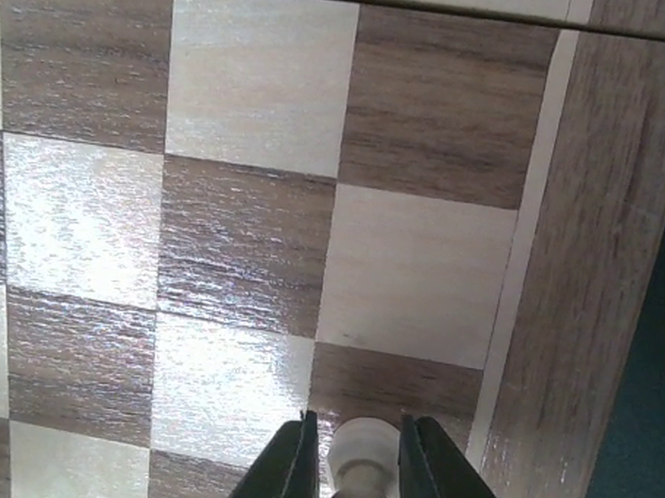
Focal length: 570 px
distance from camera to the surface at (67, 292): 109 mm
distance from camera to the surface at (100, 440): 116 mm
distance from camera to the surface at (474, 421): 104 mm
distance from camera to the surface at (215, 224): 102 mm
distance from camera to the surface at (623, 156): 90 mm
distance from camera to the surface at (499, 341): 100 mm
